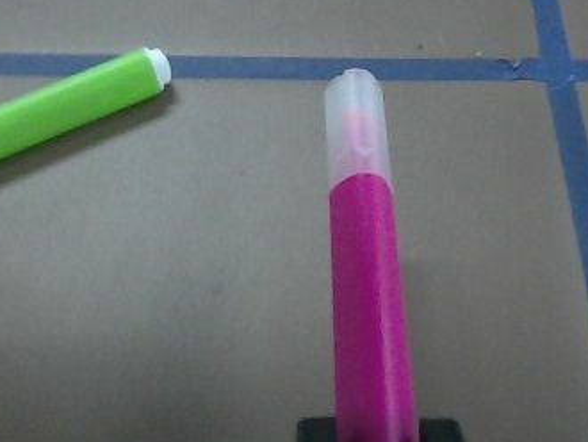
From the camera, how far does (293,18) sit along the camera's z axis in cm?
29.3

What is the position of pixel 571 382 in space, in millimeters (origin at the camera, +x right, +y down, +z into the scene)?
(73, 42, 218)

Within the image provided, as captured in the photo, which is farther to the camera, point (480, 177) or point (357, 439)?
point (480, 177)

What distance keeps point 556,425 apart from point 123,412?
111mm

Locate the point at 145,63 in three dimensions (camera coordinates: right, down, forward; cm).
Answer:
(-4.8, -5.0, 26.4)

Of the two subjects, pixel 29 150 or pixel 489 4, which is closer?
pixel 29 150

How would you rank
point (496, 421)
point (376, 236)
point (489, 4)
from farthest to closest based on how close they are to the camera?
point (489, 4), point (496, 421), point (376, 236)

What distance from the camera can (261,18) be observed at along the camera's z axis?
293mm

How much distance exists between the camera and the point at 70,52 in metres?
0.29

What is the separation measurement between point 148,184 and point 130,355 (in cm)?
5.6

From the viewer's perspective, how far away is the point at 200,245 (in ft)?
0.80

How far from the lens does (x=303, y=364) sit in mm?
223

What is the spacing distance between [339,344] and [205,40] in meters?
0.16

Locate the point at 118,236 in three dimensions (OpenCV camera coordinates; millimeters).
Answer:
(-52, 4, 246)

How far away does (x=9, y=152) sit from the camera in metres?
0.26

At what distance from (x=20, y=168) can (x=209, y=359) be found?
0.09 metres

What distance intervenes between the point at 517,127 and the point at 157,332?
0.13 meters

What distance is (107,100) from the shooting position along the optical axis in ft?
0.86

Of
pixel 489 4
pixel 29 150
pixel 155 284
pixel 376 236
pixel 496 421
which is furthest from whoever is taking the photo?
pixel 489 4

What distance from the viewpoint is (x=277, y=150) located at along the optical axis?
0.858ft

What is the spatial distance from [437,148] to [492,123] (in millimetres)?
21

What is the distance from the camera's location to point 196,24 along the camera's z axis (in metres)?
0.29

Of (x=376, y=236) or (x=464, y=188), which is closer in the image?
(x=376, y=236)
